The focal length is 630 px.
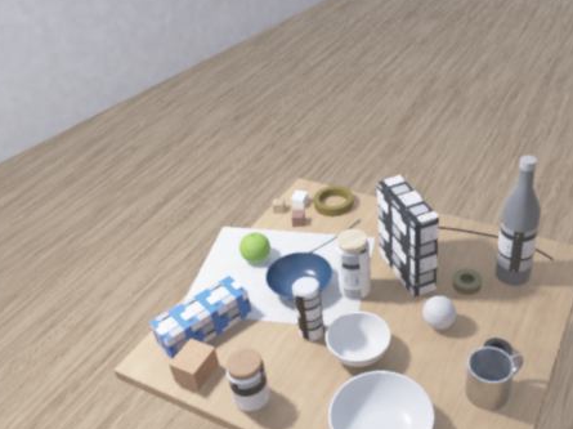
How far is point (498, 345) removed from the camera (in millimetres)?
1199

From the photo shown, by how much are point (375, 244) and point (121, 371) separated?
0.633 meters

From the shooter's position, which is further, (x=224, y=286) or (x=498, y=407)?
(x=224, y=286)

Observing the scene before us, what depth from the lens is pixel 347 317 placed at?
1264 millimetres

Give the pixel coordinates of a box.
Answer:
(408, 235)

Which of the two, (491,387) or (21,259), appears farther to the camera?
(21,259)

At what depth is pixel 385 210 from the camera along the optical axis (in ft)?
4.437

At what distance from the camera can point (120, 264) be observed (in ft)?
8.400

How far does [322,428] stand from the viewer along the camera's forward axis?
43.96 inches

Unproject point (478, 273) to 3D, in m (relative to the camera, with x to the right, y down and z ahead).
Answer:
(0.421, 0.130, 1.349)

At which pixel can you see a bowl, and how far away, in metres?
(295, 269), 1.444 metres

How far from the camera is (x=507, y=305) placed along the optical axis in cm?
129.0

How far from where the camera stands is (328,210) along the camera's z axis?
1.594m

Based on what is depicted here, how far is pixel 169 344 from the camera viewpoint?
1.250m

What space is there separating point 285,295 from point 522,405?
21.20 inches

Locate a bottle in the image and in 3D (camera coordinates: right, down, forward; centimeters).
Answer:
(519, 228), at (47.2, 2.9, 123.9)

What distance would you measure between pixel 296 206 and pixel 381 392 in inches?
24.95

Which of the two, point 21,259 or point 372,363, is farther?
point 21,259

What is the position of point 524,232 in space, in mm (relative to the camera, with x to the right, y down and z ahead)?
(484, 37, 1243)

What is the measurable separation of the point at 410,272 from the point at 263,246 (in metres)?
0.348
